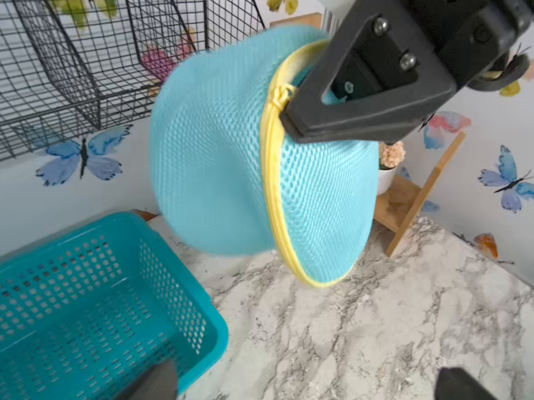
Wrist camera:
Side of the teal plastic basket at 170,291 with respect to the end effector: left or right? left
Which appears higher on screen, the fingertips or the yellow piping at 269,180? the yellow piping at 269,180
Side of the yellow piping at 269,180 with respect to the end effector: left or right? left
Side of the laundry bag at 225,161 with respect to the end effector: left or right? left
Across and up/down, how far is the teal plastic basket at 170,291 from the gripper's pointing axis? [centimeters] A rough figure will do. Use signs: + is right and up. (-19, -20)
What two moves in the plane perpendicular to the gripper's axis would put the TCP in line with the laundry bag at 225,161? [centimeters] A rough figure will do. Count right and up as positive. (-4, 4)
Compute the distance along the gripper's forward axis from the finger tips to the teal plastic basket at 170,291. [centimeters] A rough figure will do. 27
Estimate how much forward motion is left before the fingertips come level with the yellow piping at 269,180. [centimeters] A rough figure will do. 5
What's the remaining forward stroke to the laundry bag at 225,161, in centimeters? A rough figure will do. 7
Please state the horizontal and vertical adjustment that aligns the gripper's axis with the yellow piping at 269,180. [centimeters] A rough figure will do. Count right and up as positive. (-1, 4)
